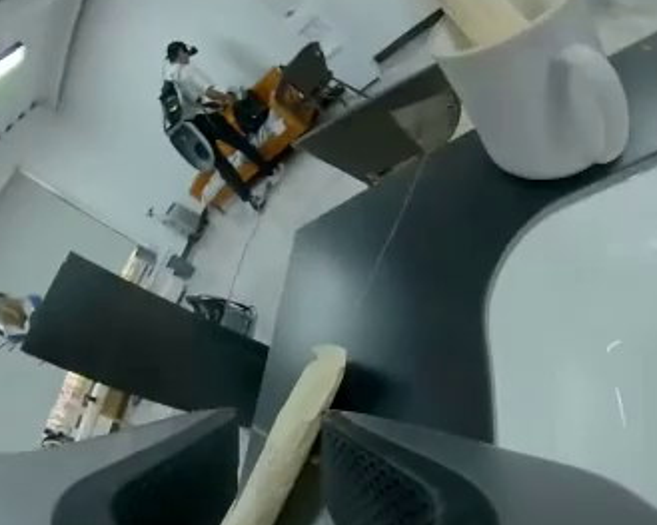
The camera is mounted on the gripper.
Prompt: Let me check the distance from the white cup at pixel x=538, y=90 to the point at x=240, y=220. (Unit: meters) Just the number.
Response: 3.02

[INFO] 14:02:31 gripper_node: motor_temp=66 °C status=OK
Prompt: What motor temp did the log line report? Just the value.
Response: 66 °C

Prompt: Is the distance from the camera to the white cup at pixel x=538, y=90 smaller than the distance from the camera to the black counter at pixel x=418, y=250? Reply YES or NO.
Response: YES.

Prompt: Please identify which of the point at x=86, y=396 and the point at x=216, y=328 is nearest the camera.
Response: point at x=216, y=328

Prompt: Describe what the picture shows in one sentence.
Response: A tilted wrist-camera view of a gripper holding a pale stick-like object near a dark tabletop with a white mug on it, with a person in a cap by an orange seat in the background.

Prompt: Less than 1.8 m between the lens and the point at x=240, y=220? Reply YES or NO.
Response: NO.

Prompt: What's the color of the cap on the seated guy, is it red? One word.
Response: Black

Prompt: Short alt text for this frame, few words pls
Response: Gripper holding a pale stick over a dark table

